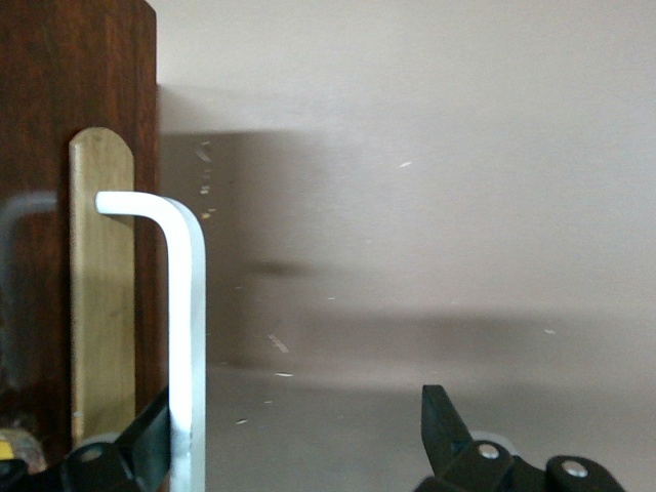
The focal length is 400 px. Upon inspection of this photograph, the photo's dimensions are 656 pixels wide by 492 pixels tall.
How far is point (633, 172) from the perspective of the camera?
0.242 meters

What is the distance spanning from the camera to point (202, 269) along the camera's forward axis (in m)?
0.134

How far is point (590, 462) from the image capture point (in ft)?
0.316

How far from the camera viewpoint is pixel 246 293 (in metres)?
0.281

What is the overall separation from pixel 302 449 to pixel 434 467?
0.172 meters

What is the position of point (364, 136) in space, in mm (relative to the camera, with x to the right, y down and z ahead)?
(22, -75, 263)

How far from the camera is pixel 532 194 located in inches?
9.87

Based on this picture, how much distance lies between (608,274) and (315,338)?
7.59 inches

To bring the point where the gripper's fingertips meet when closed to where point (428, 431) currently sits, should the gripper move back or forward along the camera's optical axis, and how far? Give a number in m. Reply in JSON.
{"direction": "back", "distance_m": 0.025}

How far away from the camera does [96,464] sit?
10.2 cm

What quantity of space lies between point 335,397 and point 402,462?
6.4 cm

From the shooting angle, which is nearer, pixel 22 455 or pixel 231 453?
pixel 22 455

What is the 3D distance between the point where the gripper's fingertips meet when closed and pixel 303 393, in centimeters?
12.1

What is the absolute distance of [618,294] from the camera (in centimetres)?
24.7

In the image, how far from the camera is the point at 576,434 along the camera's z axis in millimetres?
255

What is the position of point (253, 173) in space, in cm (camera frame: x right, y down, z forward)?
(-5.4, -5.3, 27.5)

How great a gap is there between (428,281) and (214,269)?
149 millimetres

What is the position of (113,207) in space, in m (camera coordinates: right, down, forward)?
(-0.078, -0.015, 0.141)

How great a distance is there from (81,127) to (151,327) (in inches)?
3.35

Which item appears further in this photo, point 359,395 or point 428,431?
point 359,395

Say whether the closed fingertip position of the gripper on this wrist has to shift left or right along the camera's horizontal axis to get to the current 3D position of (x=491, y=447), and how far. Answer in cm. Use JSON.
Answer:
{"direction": "right", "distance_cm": 5.3}

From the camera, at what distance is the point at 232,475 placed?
0.289 metres

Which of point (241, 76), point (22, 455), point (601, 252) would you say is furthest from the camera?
point (241, 76)

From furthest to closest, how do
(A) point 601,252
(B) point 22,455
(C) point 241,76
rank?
(C) point 241,76 → (A) point 601,252 → (B) point 22,455

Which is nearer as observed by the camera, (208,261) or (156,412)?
(156,412)

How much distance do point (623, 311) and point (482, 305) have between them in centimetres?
8.6

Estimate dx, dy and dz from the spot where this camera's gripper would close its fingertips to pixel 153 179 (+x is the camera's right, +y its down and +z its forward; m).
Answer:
(-0.069, -0.094, 0.013)
